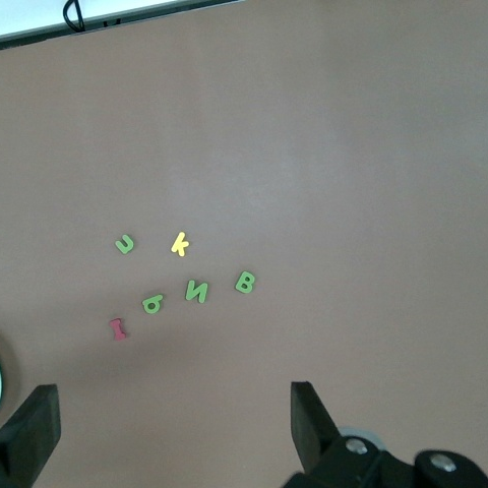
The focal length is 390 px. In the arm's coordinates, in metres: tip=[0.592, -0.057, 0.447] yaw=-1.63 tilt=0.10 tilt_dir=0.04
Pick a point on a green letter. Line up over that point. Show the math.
Green letter: pixel (202, 289)
Going straight down, the gripper lands at: (194, 279)
Error right in the picture ≈ 0.012 m
Error up in the picture ≈ -0.014 m
Picture right, in the arm's axes = (cos(yaw), sin(yaw)) = (cos(-1.63), sin(-1.63)) = (-0.059, -0.998)
Picture up, in the arm's axes = (-sin(yaw), cos(yaw)) = (0.998, -0.059)
Move = error right · picture right + error up · picture up = 0.012 · (-0.059, -0.998) + (-0.014) · (0.998, -0.059) = (-0.015, -0.011) m
New position = tip + move = (0.592, -0.057) + (-0.015, -0.011) = (0.577, -0.068) m
Length of the move = √((-0.015)² + (-0.011)²) = 0.019 m
Lined up already (within 0.02 m)? 0.019 < 0.02, so yes
